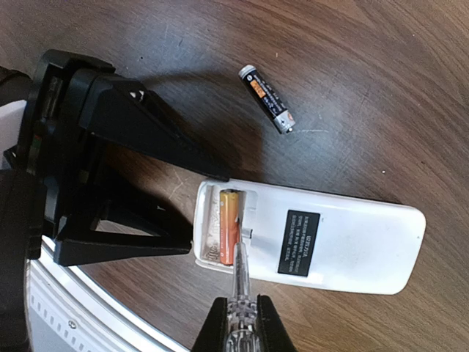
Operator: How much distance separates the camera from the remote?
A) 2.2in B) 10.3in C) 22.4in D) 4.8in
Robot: D
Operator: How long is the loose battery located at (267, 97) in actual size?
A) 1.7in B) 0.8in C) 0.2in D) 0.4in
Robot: A
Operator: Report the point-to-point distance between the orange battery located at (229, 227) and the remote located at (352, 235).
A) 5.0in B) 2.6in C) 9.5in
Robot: B
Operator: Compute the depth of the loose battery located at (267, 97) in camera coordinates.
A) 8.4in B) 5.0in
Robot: B
